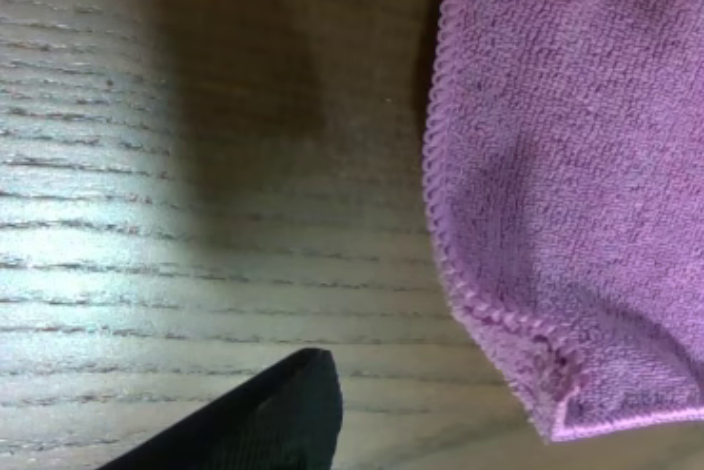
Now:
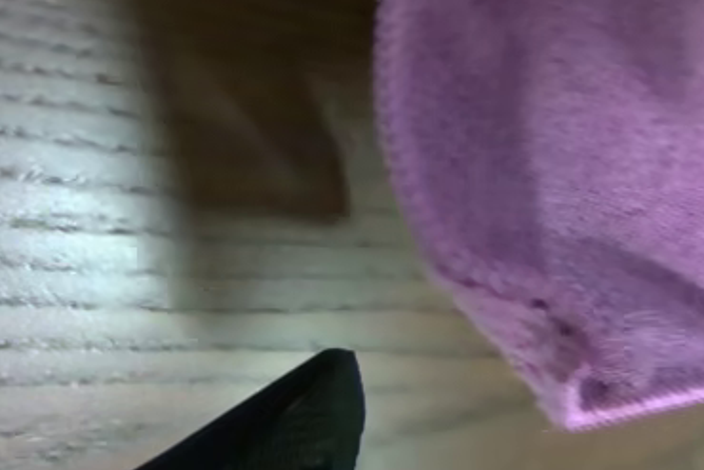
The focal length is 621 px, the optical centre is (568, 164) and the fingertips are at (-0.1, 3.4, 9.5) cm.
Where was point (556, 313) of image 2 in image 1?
[554, 346]
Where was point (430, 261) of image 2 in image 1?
[458, 303]
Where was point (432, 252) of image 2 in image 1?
[460, 295]
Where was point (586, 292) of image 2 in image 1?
[572, 328]
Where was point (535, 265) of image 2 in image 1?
[531, 305]
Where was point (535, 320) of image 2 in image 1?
[536, 351]
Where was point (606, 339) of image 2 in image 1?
[587, 368]
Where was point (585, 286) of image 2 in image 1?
[571, 323]
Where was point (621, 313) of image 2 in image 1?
[600, 347]
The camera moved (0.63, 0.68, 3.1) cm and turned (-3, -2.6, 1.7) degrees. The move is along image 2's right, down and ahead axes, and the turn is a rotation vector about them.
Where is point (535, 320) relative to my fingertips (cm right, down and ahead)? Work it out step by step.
In image 1: (536, 351)
Lens distortion: small
Without the rotation = (536, 351) rotated by (3, 2.6, -1.7) degrees = (569, 316)
Shift in x = 569 - 535 = 34 px
Pixels from centre = 569 - 568 = 1 px
Depth = (focal length * move right - pixels from centre * move ahead) / shift = (621 * 0.63 - 1 * 3.1) / 34 = (391.23 - 3.1) / 34 = 388.13 / 34 = 11.4 cm
Right of the camera = (x - centre x) * depth / focal length = (535 - 568) * 11.4 / 621 = -0.6 cm
Down from the camera = (y - centre y) * depth / focal length = (320 - 164) * 11.4 / 621 = 2.9 cm
From the fingertips = (right, down, depth) - fingertips = (-0.6, 2.9, 11.4) - (-0.1, 3.4, 9.5) = (-0.5, -0.5, 1.9) cm
Would the fingertips close on that exact spot? no
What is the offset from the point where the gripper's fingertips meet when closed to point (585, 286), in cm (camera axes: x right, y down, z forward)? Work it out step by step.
In image 1: (571, 323)
Lens distortion: small, but the shift is too small to rely on once the turn is undone
Depth ≈ 13.5 cm
Right of the camera = (x - centre x) * depth / focal length = (585 - 568) * 13.5 / 621 = 0.4 cm
Down from the camera = (y - centre y) * depth / focal length = (286 - 164) * 13.5 / 621 = 2.7 cm
From the fingertips = (right, down, depth) - fingertips = (0.4, 2.7, 13.5) - (-0.1, 3.4, 9.5) = (0.5, -0.7, 4.0) cm
Would the fingertips close on that exact spot? no
